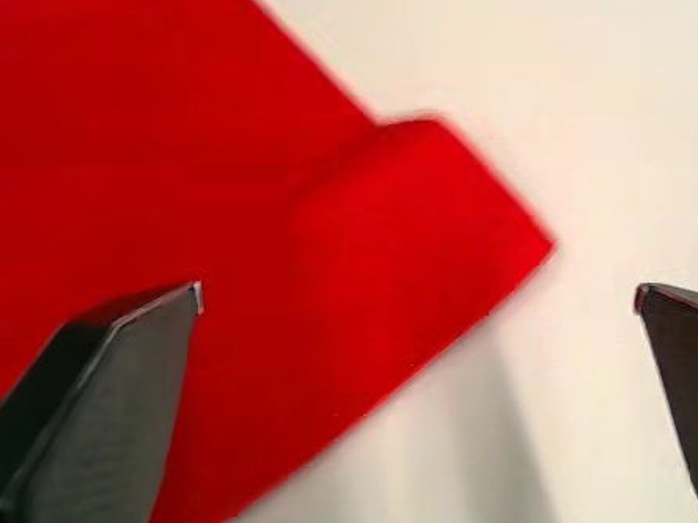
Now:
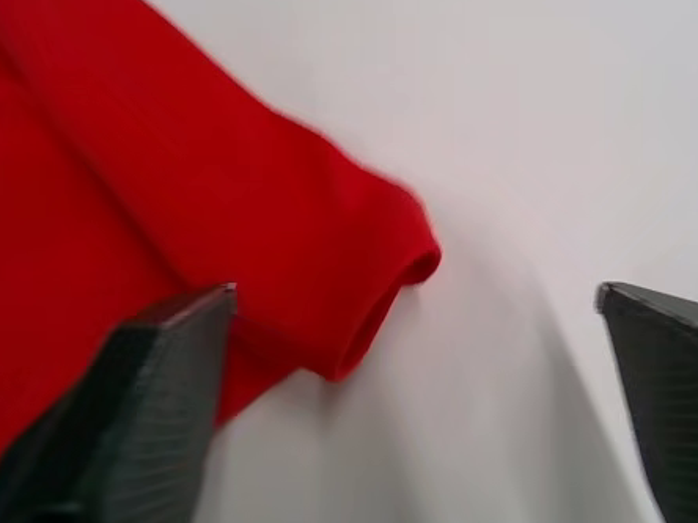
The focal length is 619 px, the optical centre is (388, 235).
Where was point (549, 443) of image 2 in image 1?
out of view
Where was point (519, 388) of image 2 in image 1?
[505, 508]
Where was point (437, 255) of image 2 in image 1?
moved
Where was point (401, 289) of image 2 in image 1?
moved
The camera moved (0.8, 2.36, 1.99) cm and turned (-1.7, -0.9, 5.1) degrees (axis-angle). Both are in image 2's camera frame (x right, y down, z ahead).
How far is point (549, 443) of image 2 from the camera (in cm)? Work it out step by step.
Match in image 1: out of view, so can't triangulate
Depth ≈ 10.4 cm
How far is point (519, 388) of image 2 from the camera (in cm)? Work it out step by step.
Match in image 1: (505, 508)
Lens distortion: small
Corrected for the turn = (505, 508) rotated by (1.7, 0.9, -5.1) degrees = (536, 475)
Parallax in y = 475 − 388 = 87 px
Pixels from centre = 475 − 235 = 240 px
Depth = (focal length × move down − pixels from centre × move ahead) ÷ parallax = (619 × 2.36 − 240 × 1.99) ÷ 87 = (1460.84 − 477.6) ÷ 87 = 983.24 ÷ 87 = 11.3 cm
